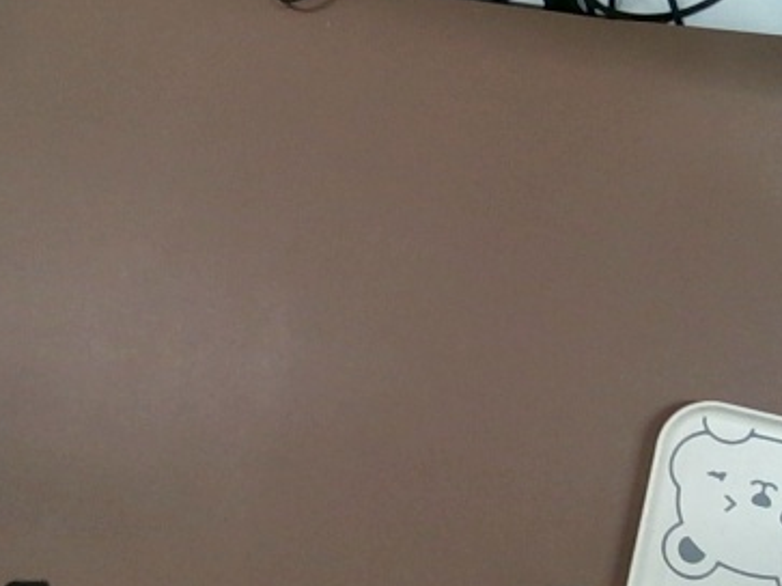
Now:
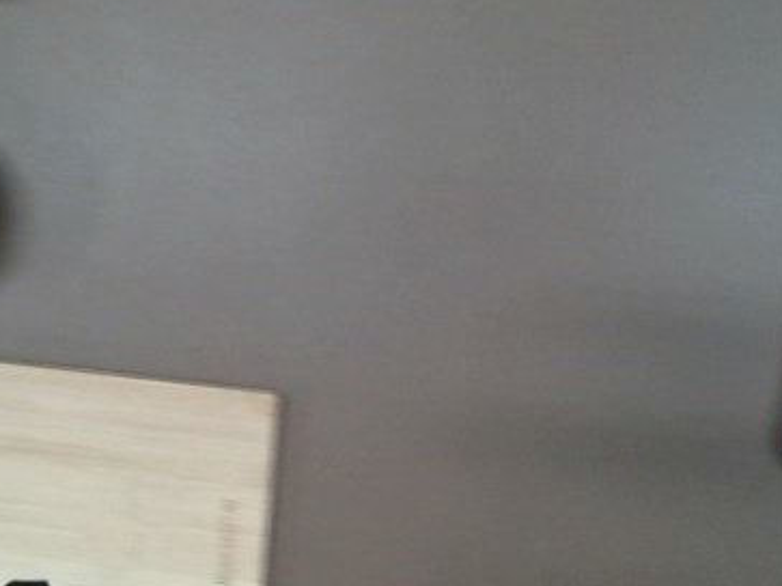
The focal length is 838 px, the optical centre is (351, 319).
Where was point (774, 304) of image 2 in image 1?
[445, 555]
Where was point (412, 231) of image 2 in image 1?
[79, 378]
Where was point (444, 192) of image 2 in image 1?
[122, 345]
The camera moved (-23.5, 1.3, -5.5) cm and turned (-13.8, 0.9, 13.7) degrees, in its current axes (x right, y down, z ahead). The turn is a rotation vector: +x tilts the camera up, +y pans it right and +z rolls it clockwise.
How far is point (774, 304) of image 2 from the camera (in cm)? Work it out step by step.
In image 1: (445, 555)
Lens distortion: small
Corrected for the turn = (445, 555) rotated by (13.8, -0.9, -13.7) degrees = (457, 323)
Disparity in x = 457 − 774 = -317 px
Pixels from centre = 457 − 351 = 106 px
Depth = (focal length × move right − pixels from centre × move ahead) ÷ disparity = (838 × (-23.5) − 106 × (-5.5)) ÷ (-317) = (-19693 − (-583)) ÷ (-317) = -19110 ÷ (-317) = 60.3 cm
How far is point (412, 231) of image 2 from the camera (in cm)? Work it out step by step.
In image 1: (79, 378)
Lens distortion: small
Corrected for the turn = (79, 378) rotated by (13.8, -0.9, -13.7) degrees = (61, 242)
Disparity in x = 61 − 412 = -351 px
Pixels from centre = 61 − 351 = -290 px
Depth = (focal length × move right − pixels from centre × move ahead) ÷ disparity = (838 × (-23.5) − (-290) × (-5.5)) ÷ (-351) = (-19693 − 1595) ÷ (-351) = -21288 ÷ (-351) = 60.6 cm
